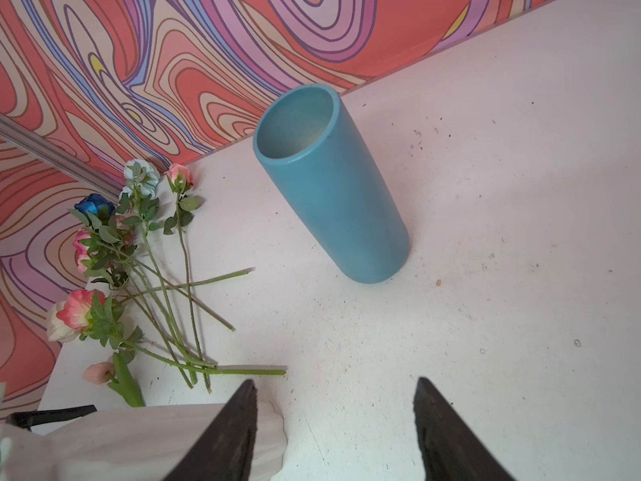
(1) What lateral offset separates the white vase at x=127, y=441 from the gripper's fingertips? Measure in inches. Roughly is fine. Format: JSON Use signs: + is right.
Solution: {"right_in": -6}
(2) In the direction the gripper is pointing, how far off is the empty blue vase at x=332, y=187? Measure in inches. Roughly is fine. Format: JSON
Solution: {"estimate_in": 5}
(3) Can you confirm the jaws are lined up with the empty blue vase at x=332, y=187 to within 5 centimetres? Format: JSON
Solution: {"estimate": true}
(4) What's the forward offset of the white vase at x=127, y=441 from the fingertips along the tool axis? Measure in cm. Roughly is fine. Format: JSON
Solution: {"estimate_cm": 4}
